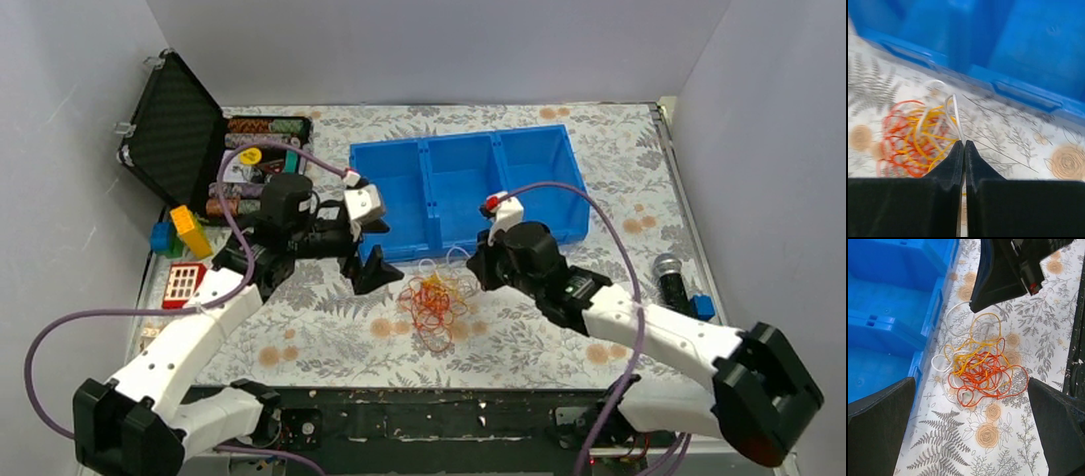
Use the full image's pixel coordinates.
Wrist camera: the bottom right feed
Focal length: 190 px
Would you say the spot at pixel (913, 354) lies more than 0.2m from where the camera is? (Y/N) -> Y.
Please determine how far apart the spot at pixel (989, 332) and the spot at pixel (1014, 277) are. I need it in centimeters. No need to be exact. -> 17
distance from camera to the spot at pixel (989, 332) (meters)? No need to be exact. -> 0.39
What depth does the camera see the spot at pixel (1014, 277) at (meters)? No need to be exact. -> 0.23
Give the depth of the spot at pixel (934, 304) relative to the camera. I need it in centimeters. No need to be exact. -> 35
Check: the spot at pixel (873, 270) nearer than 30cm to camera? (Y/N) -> N.
